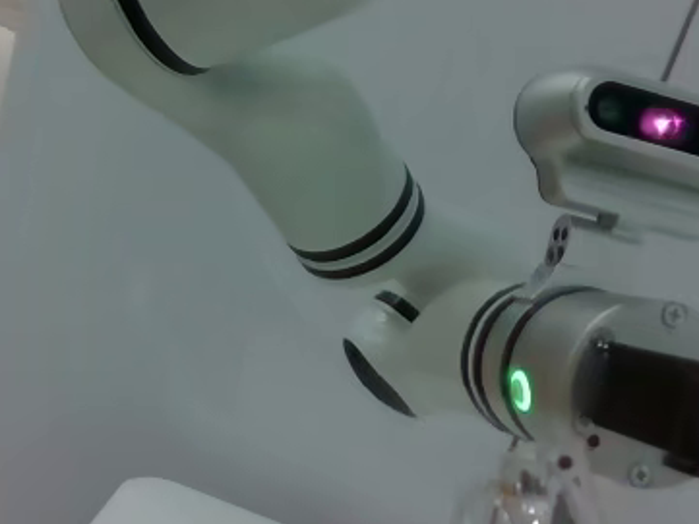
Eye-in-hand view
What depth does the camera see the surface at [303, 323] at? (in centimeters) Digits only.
75
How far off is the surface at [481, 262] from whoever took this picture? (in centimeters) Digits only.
52
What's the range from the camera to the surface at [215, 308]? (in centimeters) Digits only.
76
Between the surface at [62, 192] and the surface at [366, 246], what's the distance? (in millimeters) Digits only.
327
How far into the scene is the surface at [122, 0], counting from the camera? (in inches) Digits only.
16
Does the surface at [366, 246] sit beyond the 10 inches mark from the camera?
yes
